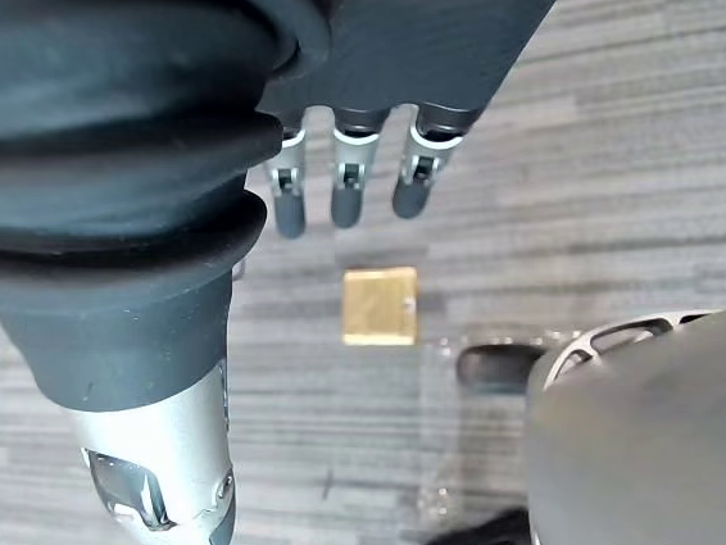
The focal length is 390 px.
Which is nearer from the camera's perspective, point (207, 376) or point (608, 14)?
point (207, 376)

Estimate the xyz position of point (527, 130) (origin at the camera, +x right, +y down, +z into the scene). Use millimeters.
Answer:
(245, -213, 595)

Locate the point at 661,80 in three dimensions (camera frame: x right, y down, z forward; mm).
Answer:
(422, -273, 569)

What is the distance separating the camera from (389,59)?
0.072m

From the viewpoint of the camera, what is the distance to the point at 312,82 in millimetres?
78

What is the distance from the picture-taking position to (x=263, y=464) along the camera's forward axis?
59.2cm

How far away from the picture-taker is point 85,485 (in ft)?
2.126

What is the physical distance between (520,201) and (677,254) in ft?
0.688

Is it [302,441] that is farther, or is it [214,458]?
[302,441]

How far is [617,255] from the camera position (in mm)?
547

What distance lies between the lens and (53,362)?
59 mm

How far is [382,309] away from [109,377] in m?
0.531

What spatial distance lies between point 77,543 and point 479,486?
0.686 meters

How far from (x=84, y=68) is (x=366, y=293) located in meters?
0.563

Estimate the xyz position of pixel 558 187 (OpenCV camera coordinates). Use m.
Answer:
(0.280, -0.122, 0.573)

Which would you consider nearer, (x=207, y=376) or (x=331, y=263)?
(x=207, y=376)

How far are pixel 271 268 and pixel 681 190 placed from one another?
0.601 metres

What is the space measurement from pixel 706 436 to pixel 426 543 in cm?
58.4

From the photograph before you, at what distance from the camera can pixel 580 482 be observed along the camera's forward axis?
0.081 meters

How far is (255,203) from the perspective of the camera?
0.223ft

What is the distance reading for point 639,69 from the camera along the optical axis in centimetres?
57.7
